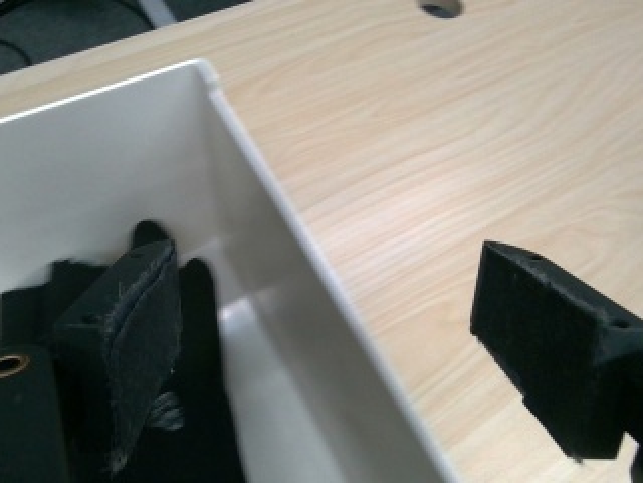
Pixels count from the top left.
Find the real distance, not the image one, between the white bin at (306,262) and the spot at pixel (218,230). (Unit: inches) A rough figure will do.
5 in
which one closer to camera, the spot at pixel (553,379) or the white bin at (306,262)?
the spot at pixel (553,379)
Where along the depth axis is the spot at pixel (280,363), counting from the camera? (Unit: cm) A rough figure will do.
27 cm
